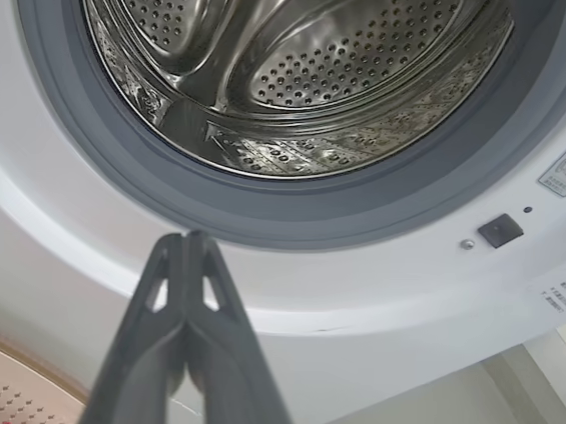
> How far away does the spot at (538, 54) sit from the point where this was shot, in inches?
Approx. 12.3in
> Can you tell how far the spot at (105, 179) is from the camera, in inches?
Approx. 14.3in
> The spot at (413, 326) is less than 7.5in from camera, true? Yes or no?
No
> Estimate how far from the lens the spot at (57, 285) is. In inches, please.
Approx. 15.8in
> Depth estimate for the spot at (365, 69), please. In inches, please.
Approx. 28.6in
> Judging from the image, how far is the spot at (411, 254) from the spot at (375, 386), in inches?
Approx. 5.7in
> how far away is the spot at (411, 254) from the camera in this shot
In inches, please.
Approx. 15.5in
> What's the range from the camera to the spot at (375, 386), in inches?
Approx. 18.3in
